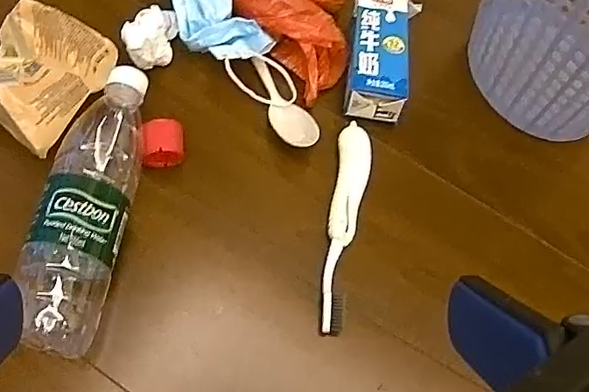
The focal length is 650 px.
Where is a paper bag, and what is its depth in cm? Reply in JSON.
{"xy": [33, 75], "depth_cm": 48.9}
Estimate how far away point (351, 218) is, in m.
0.50
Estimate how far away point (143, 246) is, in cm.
48.1
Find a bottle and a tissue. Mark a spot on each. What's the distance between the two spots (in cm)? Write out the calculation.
Bottle: at (81, 220), depth ≈ 42.3 cm
Tissue: at (149, 36), depth ≈ 55.1 cm
Difference in the image plane ≈ 14.3 cm
Depth difference = 55.1 − 42.3 = 12.8 cm
Straight-line distance = √(difference in the image plane² + depth difference²) = √(14.3² + 12.8²) = 19.2 cm
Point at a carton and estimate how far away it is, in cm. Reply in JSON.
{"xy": [376, 58], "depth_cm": 54.8}
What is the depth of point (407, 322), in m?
0.47
